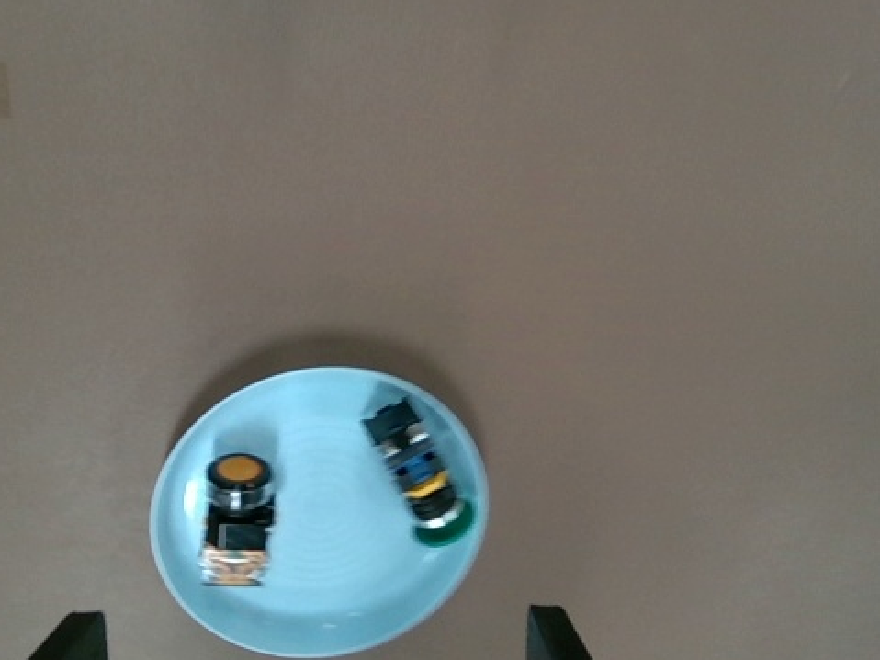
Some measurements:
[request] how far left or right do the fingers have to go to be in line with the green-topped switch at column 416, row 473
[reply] Right: 36 millimeters.
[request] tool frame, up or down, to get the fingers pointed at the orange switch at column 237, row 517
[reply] Down.
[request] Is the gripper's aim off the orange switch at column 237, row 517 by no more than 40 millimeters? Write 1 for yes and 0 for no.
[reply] 0
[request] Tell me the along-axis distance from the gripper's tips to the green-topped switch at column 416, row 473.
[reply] 204 millimeters.
